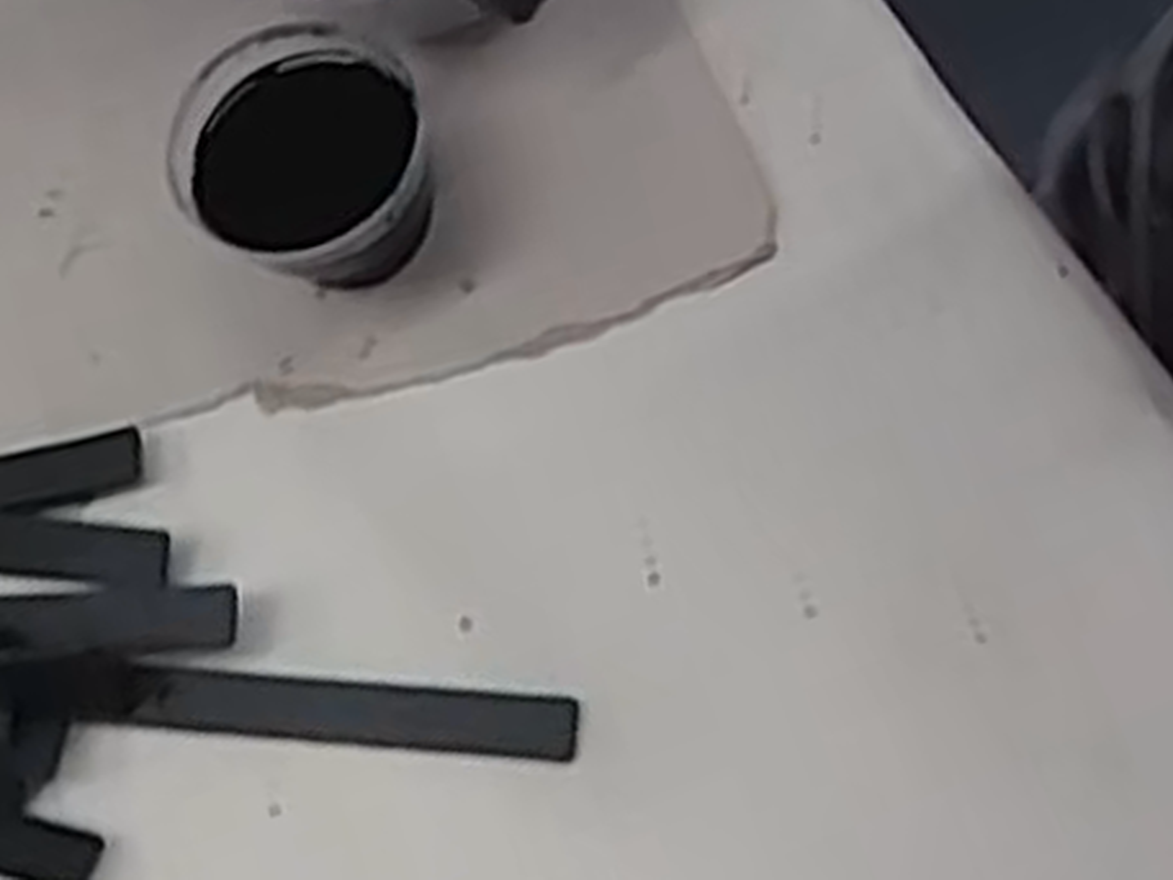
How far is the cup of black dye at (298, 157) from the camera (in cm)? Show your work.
Opposite edges: (165, 159), (431, 159)
Physical size: about 6.9 cm
Size in the image = 431 - 165 = 266 px
Focal length: about 1690 px
Depth = focal length * physical size / size in the image = 1690 * 6.9 / 266 = 43.8 cm
